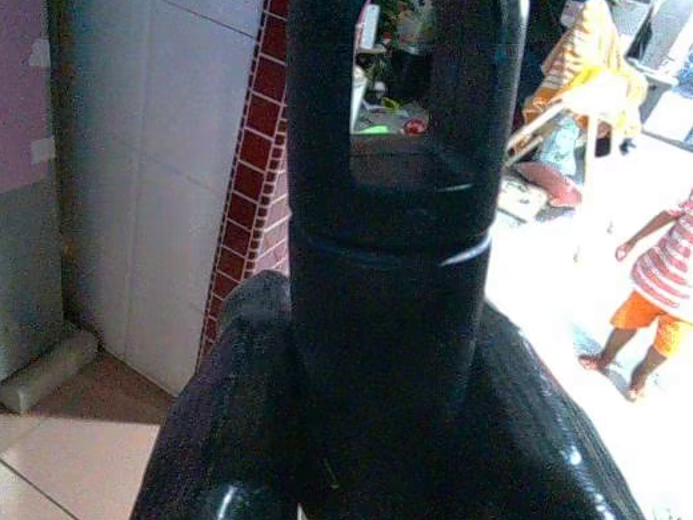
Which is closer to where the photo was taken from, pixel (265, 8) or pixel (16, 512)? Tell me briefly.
Looks like pixel (265, 8).
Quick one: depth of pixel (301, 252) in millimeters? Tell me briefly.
Around 61 mm.
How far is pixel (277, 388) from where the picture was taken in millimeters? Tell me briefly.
The depth is 64 mm.
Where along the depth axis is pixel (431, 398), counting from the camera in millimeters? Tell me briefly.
The camera is 63 mm from pixel (431, 398).
